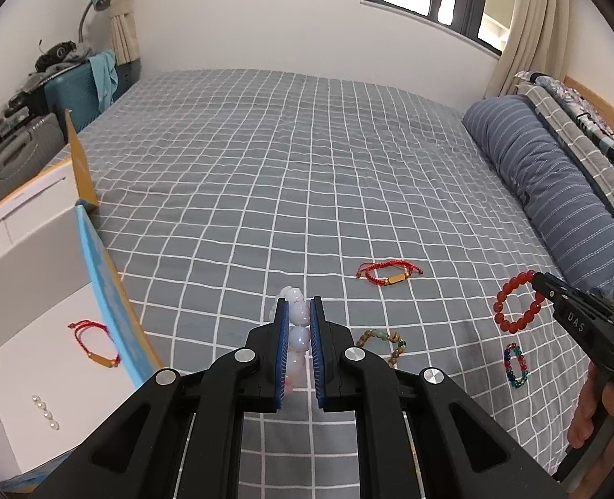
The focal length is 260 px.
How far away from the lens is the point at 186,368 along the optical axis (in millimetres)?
226

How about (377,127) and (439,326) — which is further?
(377,127)

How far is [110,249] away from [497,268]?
0.673 m

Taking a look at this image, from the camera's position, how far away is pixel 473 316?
31.5 cm

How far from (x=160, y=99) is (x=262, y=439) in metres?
1.022

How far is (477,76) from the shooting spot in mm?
786

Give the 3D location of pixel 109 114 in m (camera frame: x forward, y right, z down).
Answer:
(0.633, -0.731, -0.507)

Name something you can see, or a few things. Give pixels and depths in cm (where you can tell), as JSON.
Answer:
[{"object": "grey checked bedspread", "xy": [299, 161], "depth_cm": 53.1}, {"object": "pale pink bead bracelet", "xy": [297, 339]}, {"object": "multicoloured bead bracelet", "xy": [517, 366]}, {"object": "red cord bracelet", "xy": [94, 343]}, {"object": "striped blue pillow", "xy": [548, 181]}, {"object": "gold bar", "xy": [398, 278], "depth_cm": 33.9}]

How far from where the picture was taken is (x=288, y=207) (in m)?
0.420

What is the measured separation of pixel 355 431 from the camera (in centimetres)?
21.0

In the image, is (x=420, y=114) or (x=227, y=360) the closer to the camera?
(x=227, y=360)

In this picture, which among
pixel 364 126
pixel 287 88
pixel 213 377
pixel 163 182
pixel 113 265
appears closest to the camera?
pixel 213 377

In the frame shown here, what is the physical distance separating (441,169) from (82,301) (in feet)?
2.752

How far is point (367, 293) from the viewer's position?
1.053 feet

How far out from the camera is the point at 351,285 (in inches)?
12.87

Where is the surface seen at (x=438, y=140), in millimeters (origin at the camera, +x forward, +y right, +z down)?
(758, 469, -383)

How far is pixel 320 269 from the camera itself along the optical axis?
0.340m

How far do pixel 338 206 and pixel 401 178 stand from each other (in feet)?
0.709
